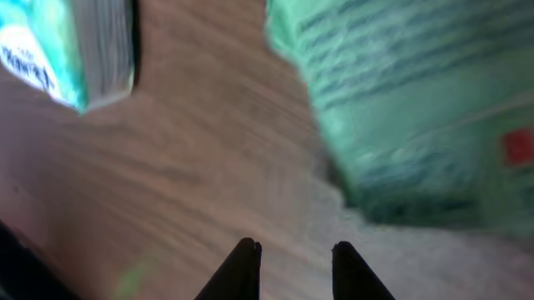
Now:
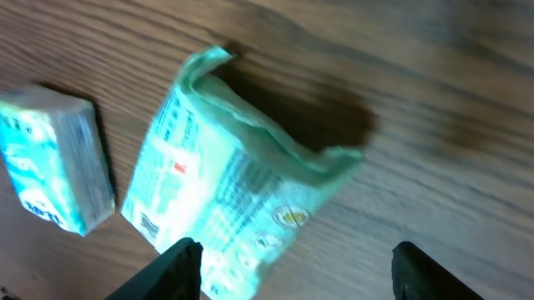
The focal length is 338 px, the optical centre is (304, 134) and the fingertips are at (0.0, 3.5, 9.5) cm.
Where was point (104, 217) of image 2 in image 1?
[115, 98]
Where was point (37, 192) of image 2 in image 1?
[22, 30]
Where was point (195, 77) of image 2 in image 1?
out of view
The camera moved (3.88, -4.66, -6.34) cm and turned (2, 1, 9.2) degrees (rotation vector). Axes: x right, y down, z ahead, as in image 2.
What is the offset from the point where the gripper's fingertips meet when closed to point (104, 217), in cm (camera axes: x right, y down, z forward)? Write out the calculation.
In image 1: (115, 98)
Lens distortion: small
With the camera's turn undone = (115, 98) rotated by (-2, -1, -9.2) degrees = (105, 141)
Shift in y = 141 − 217 = -76 px
Pixels from centre = 141 − 134 = 7 px
Depth = (focal length × move down − pixels from centre × move ahead) / shift = (338 × (-4.66) − 7 × (-6.34)) / (-76) = (-1575.08 − (-44.38)) / (-76) = -1530.7 / (-76) = 20.1 cm
Right of the camera = (x − centre x) × depth / focal length = (104 − 304) × 20.1 / 338 = -11.9 cm
Down from the camera = (y − centre y) × depth / focal length = (217 − 134) × 20.1 / 338 = 4.9 cm
From the fingertips = (right, down, depth) − fingertips = (-11.9, 4.9, 20.1) − (0.0, 3.5, 9.5) = (-11.9, 1.4, 10.6) cm
Is that point where the fingertips would close? no
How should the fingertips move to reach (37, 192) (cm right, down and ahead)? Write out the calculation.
In image 1: (22, 30)
Lens distortion: small
With the camera's turn undone = (22, 30) rotated by (-2, -1, -9.2) degrees = (2, 88)
Shift in y = 88 − 192 = -104 px
Pixels from centre = 88 − 134 = -46 px
Depth = (focal length × move down − pixels from centre × move ahead) / shift = (338 × (-4.66) − (-46) × (-6.34)) / (-104) = (-1575.08 − 291.64) / (-104) = -1866.72 / (-104) = 17.9 cm
Right of the camera ≈ -14.3 cm
Down from the camera ≈ 3.1 cm
From the fingertips = (right, down, depth) − fingertips = (-14.3, 3.1, 17.9) − (0.0, 3.5, 9.5) = (-14.3, -0.4, 8.4) cm
Is that point where the fingertips would close? no
